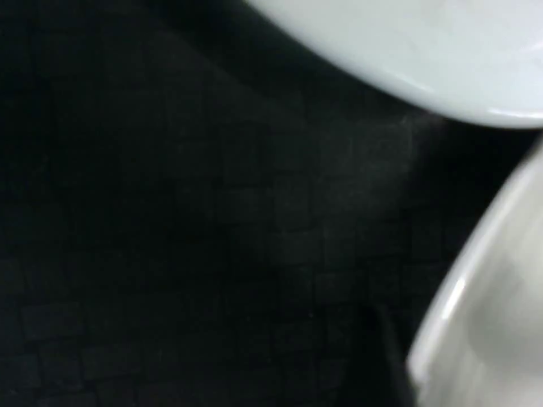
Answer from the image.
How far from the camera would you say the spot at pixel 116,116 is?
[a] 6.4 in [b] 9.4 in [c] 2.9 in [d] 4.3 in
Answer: [d]
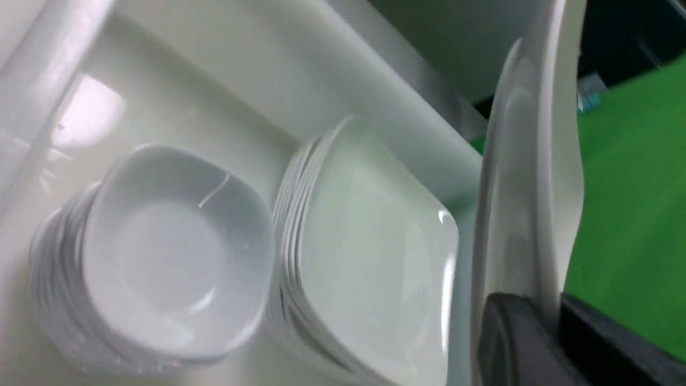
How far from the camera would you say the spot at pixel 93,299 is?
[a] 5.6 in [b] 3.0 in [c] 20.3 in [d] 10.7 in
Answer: [d]
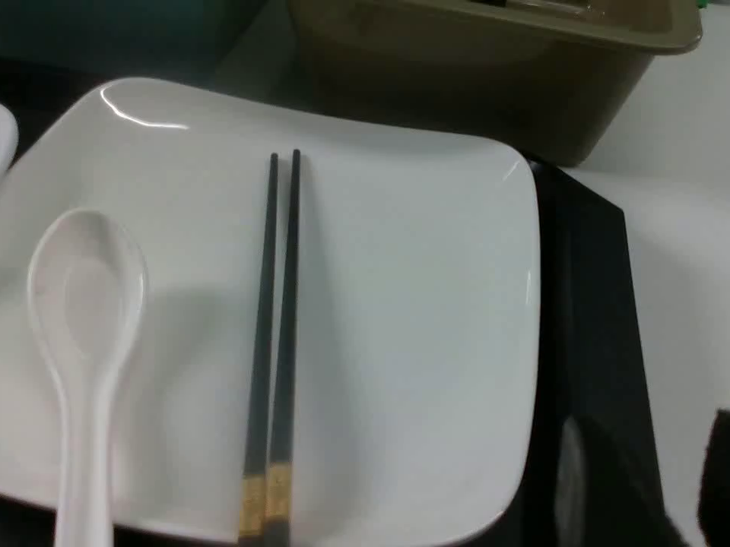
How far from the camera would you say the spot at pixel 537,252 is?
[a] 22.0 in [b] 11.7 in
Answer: [b]
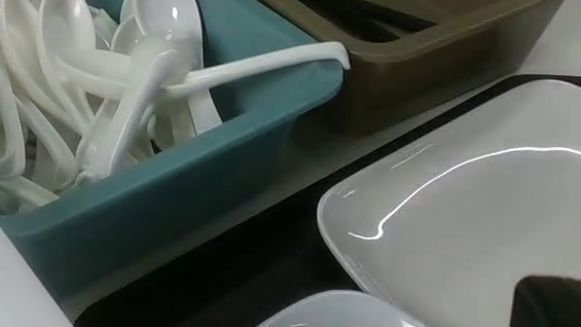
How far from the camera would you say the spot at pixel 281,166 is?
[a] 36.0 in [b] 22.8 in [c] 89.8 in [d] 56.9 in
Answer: [b]
